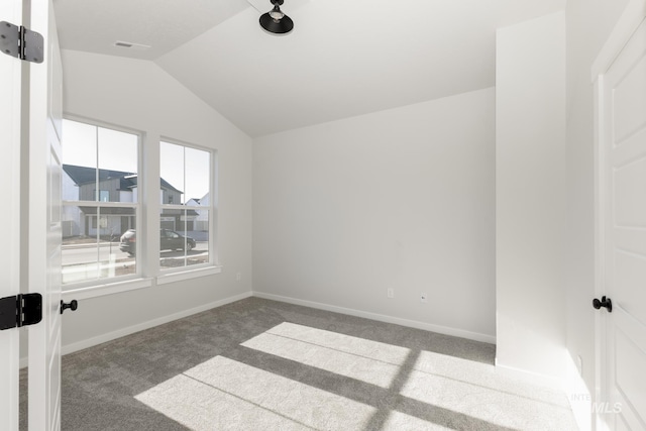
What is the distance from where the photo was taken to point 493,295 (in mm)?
3105

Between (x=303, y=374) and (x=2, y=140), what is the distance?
236cm

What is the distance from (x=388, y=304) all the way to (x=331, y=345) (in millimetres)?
995

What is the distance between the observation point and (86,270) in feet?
10.3

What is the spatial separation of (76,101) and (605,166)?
4.13 metres

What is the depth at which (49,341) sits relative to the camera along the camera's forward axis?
1109mm

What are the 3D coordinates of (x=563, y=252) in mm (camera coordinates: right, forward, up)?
(1816, 2314, -282)

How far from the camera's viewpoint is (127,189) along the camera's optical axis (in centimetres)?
346

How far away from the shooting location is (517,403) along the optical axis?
213 centimetres

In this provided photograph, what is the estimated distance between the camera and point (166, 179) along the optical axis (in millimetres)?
3855

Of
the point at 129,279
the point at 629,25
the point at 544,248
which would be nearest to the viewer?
the point at 629,25

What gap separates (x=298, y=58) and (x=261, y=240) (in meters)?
2.72

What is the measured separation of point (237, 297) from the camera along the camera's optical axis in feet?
15.3

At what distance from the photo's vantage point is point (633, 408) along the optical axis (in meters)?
1.24

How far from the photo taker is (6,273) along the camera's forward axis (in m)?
0.85

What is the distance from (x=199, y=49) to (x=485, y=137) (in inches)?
122

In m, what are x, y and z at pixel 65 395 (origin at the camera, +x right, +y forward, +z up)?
(-1.86, 2.21, -1.29)

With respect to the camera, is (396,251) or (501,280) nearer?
(501,280)

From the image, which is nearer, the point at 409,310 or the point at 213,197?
the point at 409,310

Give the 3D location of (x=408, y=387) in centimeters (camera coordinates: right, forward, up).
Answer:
(65, 234, -131)

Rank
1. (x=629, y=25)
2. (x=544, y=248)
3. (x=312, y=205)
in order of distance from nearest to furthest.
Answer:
(x=629, y=25)
(x=544, y=248)
(x=312, y=205)

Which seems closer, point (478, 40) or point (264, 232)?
point (478, 40)

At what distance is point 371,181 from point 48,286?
3.23m
